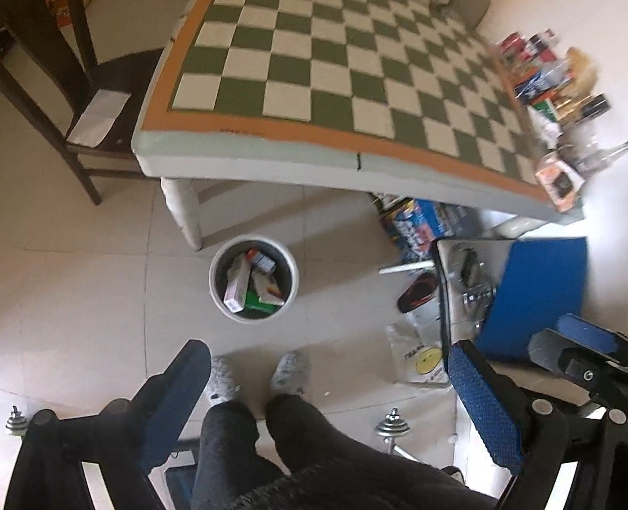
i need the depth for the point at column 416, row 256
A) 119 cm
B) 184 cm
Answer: A
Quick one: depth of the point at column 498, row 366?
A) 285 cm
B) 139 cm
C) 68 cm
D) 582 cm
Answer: C
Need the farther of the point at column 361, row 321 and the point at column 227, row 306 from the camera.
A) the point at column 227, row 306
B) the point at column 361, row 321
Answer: B
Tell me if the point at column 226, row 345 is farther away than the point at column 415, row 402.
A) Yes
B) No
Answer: B
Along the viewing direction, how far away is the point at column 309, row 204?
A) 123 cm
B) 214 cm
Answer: A
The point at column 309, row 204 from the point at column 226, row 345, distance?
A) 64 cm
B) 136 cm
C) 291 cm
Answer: A
